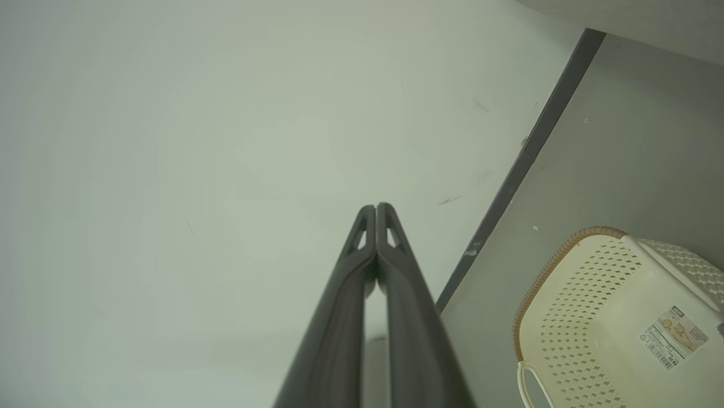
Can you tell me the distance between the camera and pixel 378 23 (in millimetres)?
427

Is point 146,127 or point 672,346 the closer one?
point 672,346

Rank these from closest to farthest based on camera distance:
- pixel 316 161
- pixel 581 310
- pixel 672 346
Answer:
pixel 672 346
pixel 581 310
pixel 316 161

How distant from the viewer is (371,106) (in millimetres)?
524

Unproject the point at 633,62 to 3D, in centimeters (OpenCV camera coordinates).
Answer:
(39.8, -20.6, 38.9)

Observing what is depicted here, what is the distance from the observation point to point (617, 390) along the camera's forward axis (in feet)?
1.267

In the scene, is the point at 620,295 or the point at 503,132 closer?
the point at 620,295

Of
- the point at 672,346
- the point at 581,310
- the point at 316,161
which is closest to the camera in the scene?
the point at 672,346

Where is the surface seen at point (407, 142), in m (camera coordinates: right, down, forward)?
(0.098, -0.130, 0.593)

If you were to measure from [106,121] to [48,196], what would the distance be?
0.210m

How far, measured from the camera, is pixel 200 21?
0.386 m

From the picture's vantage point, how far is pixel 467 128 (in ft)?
1.937

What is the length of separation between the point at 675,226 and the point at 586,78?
0.895ft

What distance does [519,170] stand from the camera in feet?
2.033

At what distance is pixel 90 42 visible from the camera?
370mm

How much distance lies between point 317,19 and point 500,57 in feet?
1.059

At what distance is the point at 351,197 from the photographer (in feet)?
2.195

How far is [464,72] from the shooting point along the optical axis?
0.502 m

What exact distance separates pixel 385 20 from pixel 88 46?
1.400ft

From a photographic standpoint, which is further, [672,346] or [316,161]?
[316,161]

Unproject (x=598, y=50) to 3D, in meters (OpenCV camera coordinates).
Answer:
(0.389, -0.252, 0.443)

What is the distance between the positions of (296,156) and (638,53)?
578 mm

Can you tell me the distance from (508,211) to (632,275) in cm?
27.8
